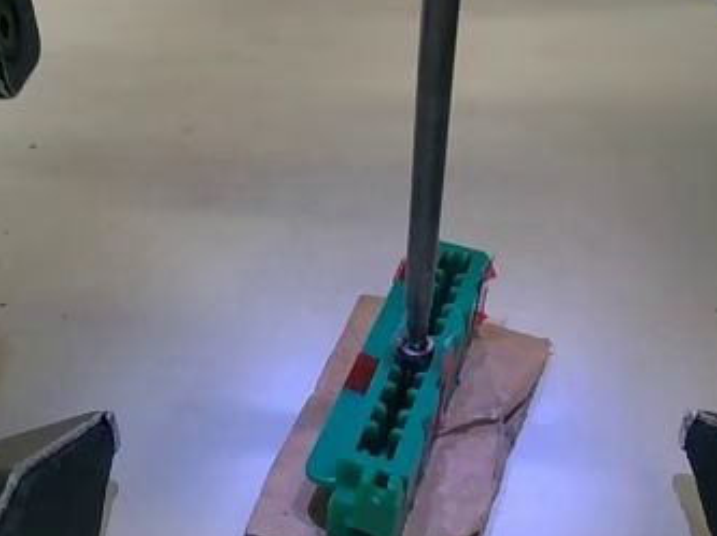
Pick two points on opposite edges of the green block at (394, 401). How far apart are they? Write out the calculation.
Actual span ≈ 1.2 cm
Edges: (347, 384), (438, 417)
Span in the image = √((438 - 347)² + (417 - 384)²) = 97 px
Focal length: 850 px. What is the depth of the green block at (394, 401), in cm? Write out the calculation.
Depth = focal length · actual span / span in the image = 850 · 1.2 / 97 = 10.5 cm
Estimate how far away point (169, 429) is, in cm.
12.4
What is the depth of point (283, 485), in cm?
11.4
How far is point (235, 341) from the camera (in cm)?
13.8
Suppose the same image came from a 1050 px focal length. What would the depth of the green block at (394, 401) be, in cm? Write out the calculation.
Depth = focal length · actual span / span in the image = 1050 · 1.2 / 97 = 13.0 cm
